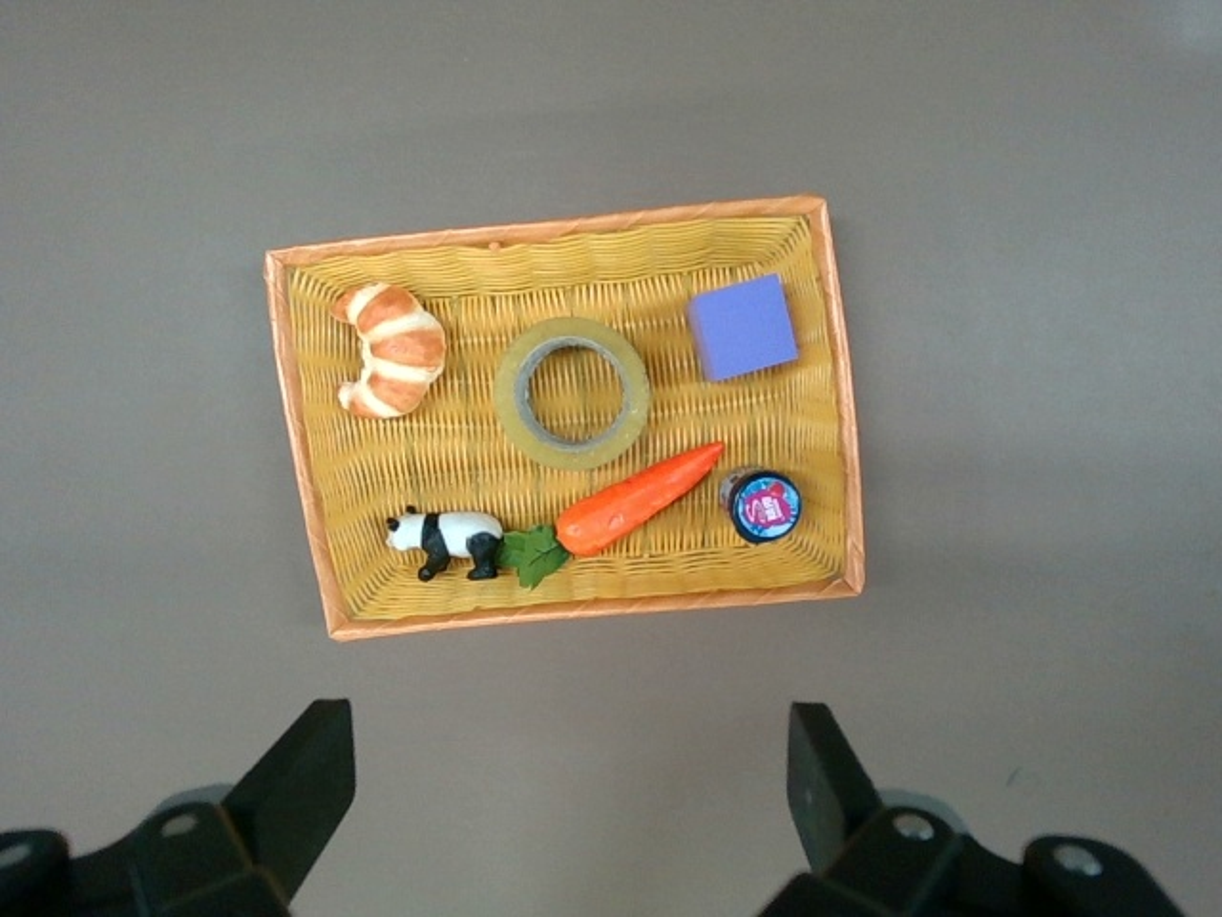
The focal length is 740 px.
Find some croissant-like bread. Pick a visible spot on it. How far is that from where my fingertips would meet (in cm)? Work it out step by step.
Where the fingertips would meet: at (570, 746), depth ~ 16.4 cm
Croissant-like bread: at (401, 335), depth ~ 52.9 cm
Forward = object depth - fingertip depth = 52.9 - 16.4 = 36.5 cm
Right of the fingertips ~ -14.4 cm
Down from the fingertips ~ -15.6 cm
Total distance = sqrt(forward**2 + right**2 + down**2) = sqrt(36.5**2 + (-14.4)**2 + (-15.6)**2) = 42.2 cm
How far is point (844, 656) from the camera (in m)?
0.59
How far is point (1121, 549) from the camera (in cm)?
58.2
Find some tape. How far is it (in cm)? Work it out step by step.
Position in the image: (548, 335)
Edges: (495, 393), (650, 393)
Span in the image = 650 - 495 = 155 px
Physical span ~ 11.1 cm
Distance from the camera = focal length * physical span / span in the image = 740 * 11.1 / 155 = 53.0 cm
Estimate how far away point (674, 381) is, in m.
0.58
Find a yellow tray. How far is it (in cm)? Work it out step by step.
Position in the image: (625, 272)
Edges: (292, 448), (851, 392)
Span in the image = sqrt((851 - 292)**2 + (448 - 392)**2) = 562 px
Physical span ~ 39.6 cm
Distance from the camera = focal length * physical span / span in the image = 740 * 39.6 / 562 = 52.1 cm
